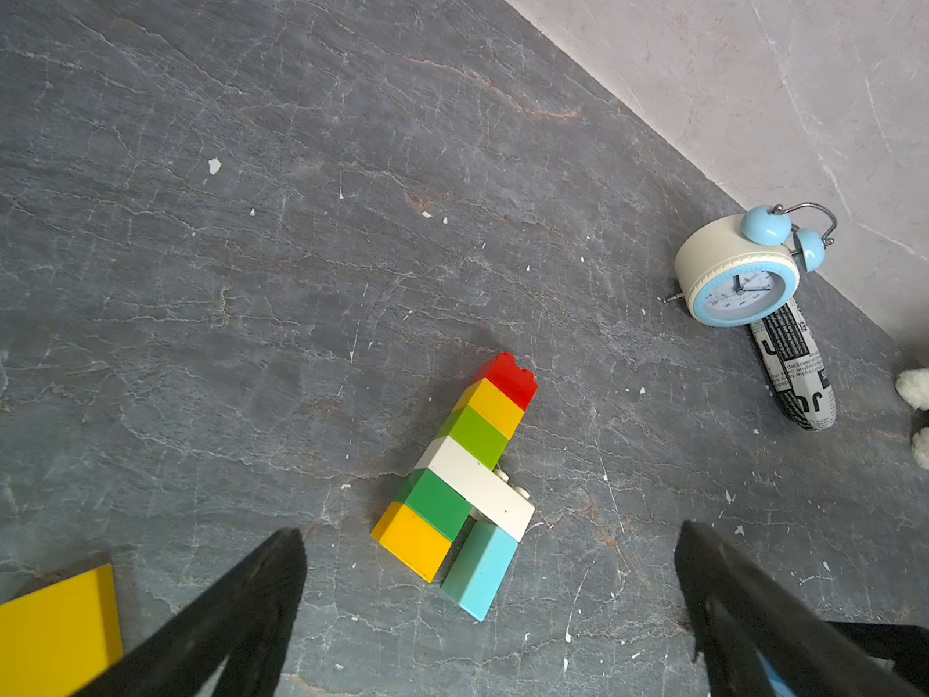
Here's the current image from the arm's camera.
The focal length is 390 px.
Looking at this photo, what's the depth of the loose yellow brick at (50, 633)? (Unit: centimetres) A rough figure will do. Digits only. Answer: 14
Give me the range from the camera to the light blue brick at (480, 570). (Unit: centimetres) A rough figure will do. Digits only. Answer: 20
For the red brick at (512, 379) and the alarm clock at (737, 283), whose distance to the camera is larger? Answer: alarm clock
The long white brick at (479, 485) and the newsprint-patterned roll at (795, 367): which of them is farther from the lens? Answer: newsprint-patterned roll
